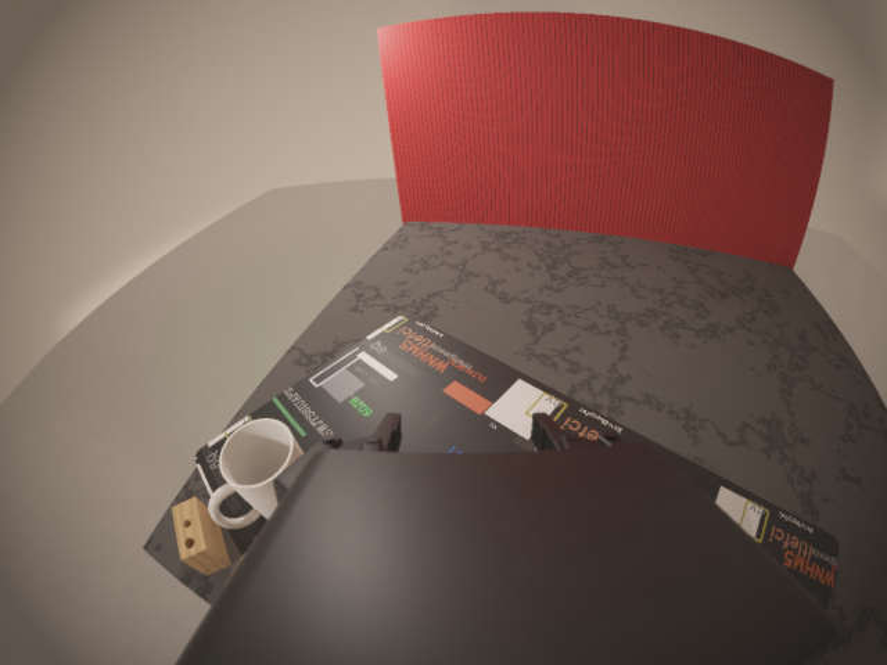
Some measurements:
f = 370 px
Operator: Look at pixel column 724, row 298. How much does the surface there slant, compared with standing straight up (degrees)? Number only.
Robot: 90
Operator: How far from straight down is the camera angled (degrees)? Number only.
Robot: 52
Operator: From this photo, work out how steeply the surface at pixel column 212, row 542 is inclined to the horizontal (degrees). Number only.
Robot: 90
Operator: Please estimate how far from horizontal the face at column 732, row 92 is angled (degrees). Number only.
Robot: 90
